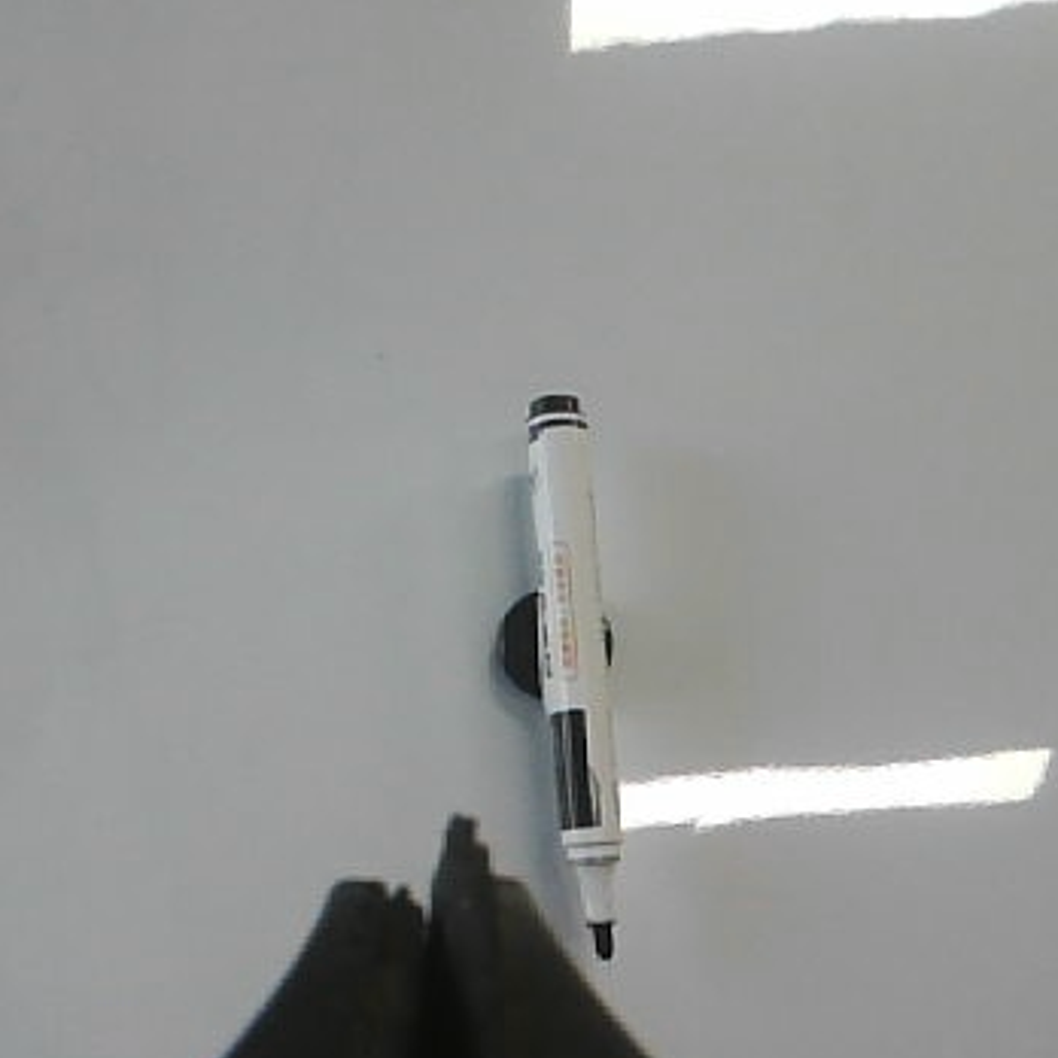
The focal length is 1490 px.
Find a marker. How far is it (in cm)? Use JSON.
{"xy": [557, 427], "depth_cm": 36.8}
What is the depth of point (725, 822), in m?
0.373
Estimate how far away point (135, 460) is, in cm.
39.5
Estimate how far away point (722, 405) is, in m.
0.395
